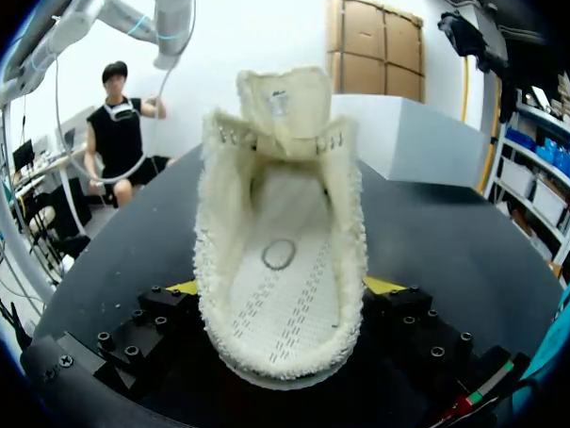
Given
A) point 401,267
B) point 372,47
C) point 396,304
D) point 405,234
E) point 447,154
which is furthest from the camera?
point 372,47

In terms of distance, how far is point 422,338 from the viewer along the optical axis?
4.7cm

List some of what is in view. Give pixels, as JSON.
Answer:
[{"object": "shoe", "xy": [282, 230]}]

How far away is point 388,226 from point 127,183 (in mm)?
1197

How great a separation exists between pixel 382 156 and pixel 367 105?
0.119 m

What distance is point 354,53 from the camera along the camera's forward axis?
984 mm

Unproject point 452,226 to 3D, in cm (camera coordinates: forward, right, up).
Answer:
(18.7, 21.3, -1.8)

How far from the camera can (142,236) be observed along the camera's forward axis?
0.515 feet

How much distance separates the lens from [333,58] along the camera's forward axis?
102.5 cm

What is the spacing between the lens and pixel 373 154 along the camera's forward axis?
34.3 cm

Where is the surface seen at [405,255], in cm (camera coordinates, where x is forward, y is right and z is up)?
(15.0, 10.6, -3.8)

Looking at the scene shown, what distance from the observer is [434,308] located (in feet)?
0.329

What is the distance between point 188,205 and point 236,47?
1492 millimetres

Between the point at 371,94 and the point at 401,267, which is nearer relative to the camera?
the point at 401,267

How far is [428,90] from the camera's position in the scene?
3.447 feet

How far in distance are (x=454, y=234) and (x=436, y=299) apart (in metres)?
0.118

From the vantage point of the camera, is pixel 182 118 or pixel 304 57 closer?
pixel 304 57

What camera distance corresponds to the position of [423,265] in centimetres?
13.8
